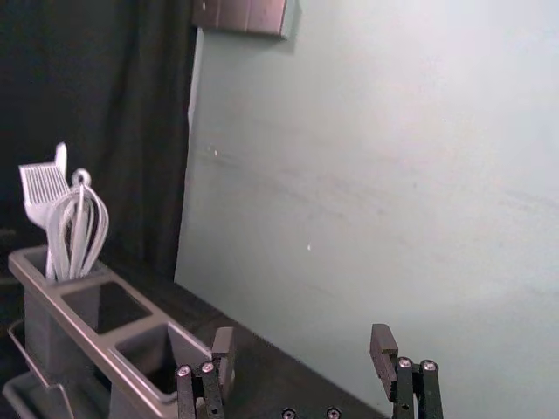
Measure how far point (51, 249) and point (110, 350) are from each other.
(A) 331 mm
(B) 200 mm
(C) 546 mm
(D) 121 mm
D
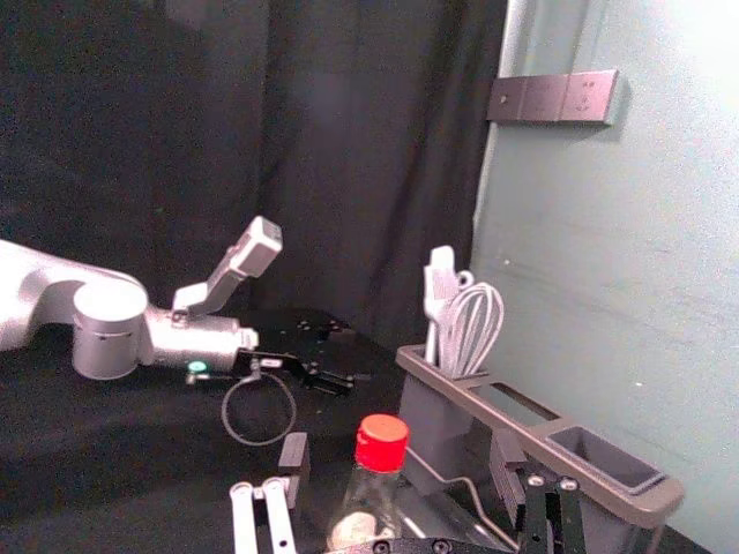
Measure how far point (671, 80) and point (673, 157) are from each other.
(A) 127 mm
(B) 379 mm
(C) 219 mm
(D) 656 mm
A
